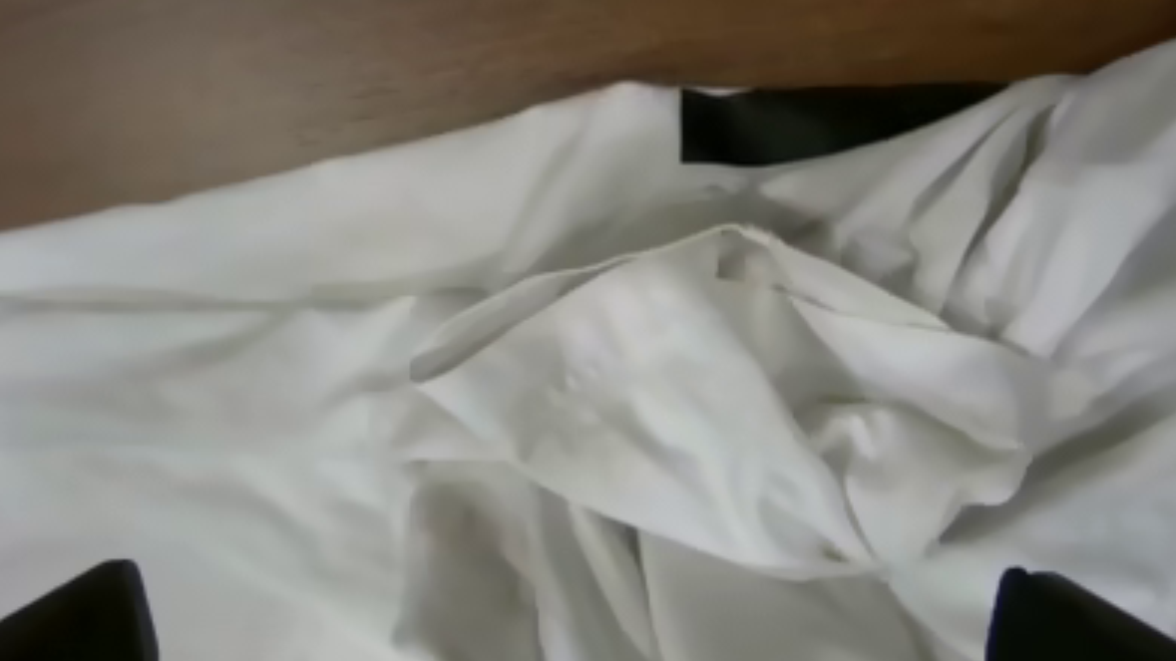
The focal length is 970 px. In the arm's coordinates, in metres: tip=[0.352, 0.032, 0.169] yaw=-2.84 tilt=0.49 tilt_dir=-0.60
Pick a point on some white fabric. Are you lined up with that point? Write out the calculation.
White fabric: pixel (564, 429)
Spot straight below the gripper: (791, 372)
Offset right in the image ≈ -0.058 m
Offset up in the image ≈ -0.019 m
Image right, in the arm's axes = (cos(yaw), sin(yaw)) = (cos(-2.84), sin(-2.84)) = (-0.955, -0.297)
Image up, in the arm's axes = (-sin(yaw), cos(yaw)) = (0.297, -0.955)
Move = offset right × image right + offset up × image up = -0.058 × (-0.955, -0.297) + (-0.019) × (0.297, -0.955) = (0.050, 0.035) m
Target = tip + move = (0.352, 0.032) + (0.050, 0.035) = (0.402, 0.067) m
Distance to move = √(0.050² + 0.035²) = 0.061 m
Lined up (within 0.02 m)? 0.061 ≥ 0.02, so no
